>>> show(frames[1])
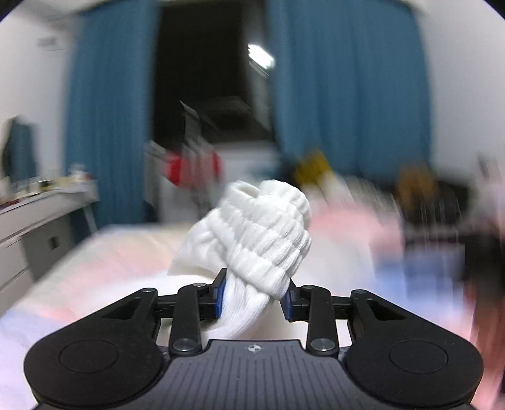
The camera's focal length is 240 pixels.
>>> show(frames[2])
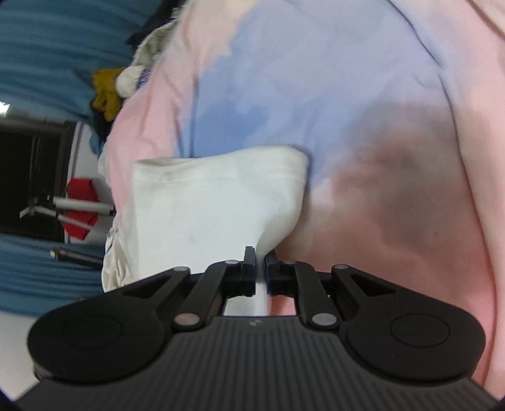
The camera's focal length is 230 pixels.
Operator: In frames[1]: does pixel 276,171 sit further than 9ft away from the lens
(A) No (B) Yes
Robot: (A)
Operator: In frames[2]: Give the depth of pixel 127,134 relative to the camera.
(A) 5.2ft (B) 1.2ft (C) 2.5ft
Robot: (B)
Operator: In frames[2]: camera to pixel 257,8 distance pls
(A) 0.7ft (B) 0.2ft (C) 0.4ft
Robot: (A)
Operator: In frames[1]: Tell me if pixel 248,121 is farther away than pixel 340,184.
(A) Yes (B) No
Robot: (A)
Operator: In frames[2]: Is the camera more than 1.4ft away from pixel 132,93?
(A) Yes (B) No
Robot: (A)
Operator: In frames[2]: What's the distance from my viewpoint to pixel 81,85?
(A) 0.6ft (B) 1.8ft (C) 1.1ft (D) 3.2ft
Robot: (D)
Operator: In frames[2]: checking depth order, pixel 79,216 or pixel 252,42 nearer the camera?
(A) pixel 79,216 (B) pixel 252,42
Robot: (B)
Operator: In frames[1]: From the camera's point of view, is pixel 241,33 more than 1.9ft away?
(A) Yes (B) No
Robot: (A)
